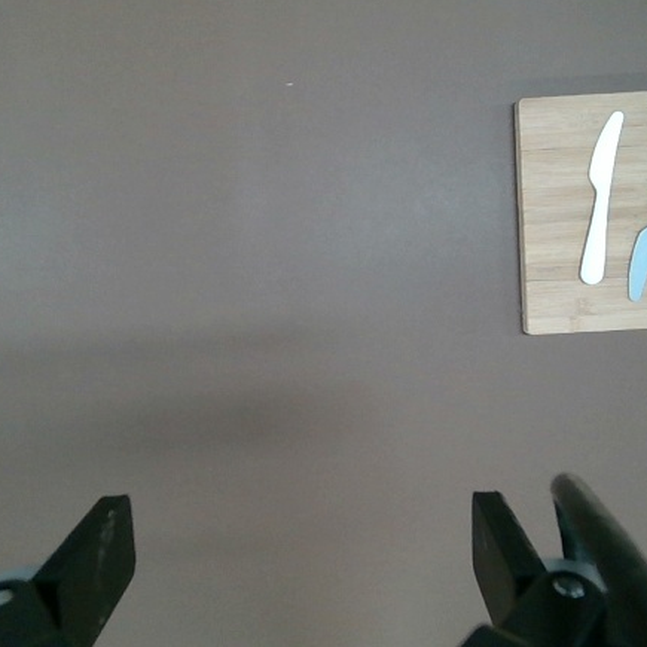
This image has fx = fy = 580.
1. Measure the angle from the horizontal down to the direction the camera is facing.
83 degrees
